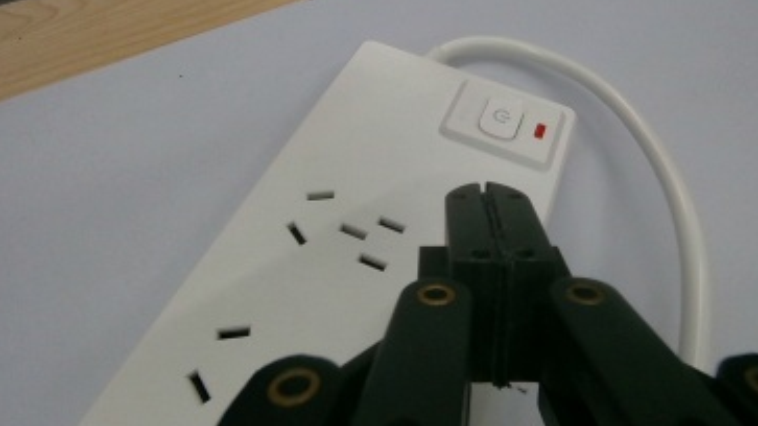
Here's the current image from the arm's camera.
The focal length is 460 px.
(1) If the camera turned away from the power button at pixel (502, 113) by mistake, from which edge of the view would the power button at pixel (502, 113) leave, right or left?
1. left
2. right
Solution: 2
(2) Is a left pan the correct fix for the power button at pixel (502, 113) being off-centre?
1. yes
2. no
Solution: 2
